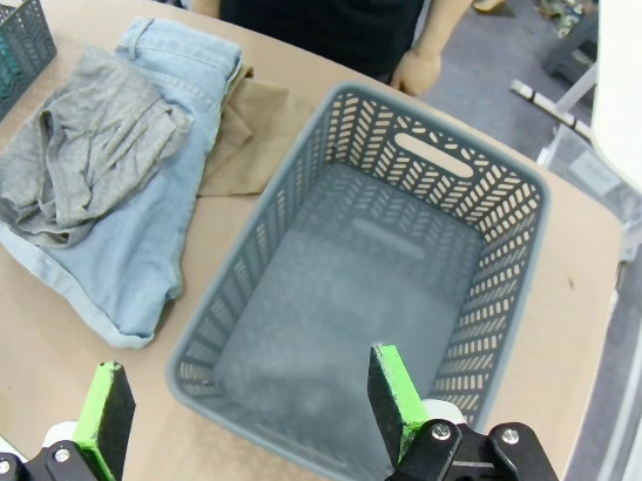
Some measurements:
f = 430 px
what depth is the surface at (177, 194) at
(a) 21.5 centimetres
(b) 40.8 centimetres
b
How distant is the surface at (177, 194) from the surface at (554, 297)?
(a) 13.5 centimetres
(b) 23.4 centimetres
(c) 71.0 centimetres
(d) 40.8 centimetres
d
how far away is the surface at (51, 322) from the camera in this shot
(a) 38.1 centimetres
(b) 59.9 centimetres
a
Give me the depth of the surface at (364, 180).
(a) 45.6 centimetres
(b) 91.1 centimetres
a
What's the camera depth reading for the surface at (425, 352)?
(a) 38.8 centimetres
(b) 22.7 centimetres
a
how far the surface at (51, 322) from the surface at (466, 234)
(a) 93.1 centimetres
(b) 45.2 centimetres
b
